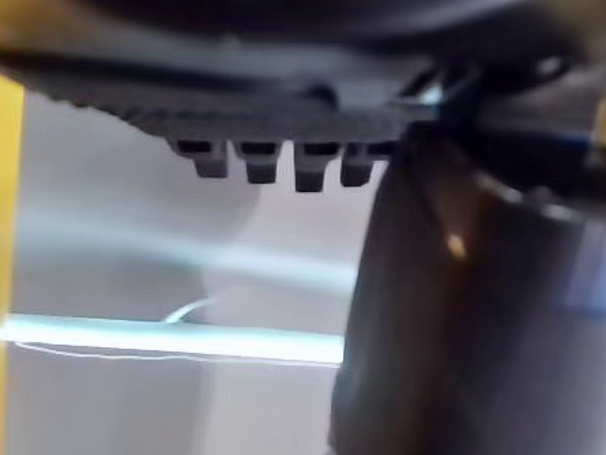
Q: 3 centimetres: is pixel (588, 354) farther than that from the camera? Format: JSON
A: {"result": true}
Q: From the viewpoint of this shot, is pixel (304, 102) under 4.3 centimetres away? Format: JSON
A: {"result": false}
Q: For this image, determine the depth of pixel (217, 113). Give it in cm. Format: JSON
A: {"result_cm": 7.9}
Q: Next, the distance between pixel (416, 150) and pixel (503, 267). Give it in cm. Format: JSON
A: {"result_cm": 2.3}
